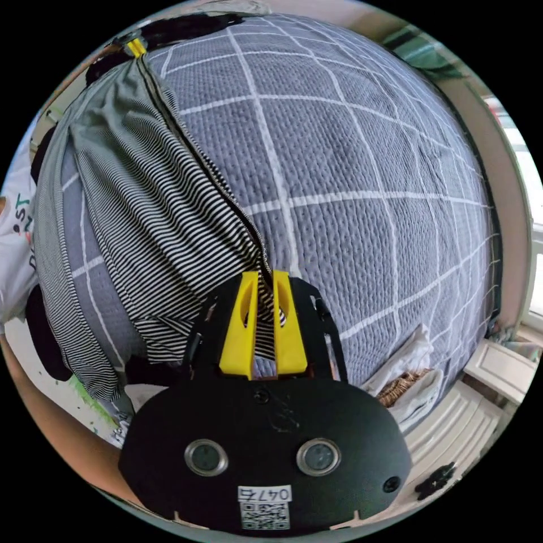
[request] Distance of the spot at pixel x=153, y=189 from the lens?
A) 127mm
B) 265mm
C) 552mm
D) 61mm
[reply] A
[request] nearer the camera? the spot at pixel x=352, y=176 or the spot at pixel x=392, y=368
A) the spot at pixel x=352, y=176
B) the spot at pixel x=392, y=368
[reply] A
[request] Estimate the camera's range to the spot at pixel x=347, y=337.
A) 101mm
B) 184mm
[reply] B
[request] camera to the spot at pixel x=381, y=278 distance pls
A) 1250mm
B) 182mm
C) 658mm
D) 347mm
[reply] B
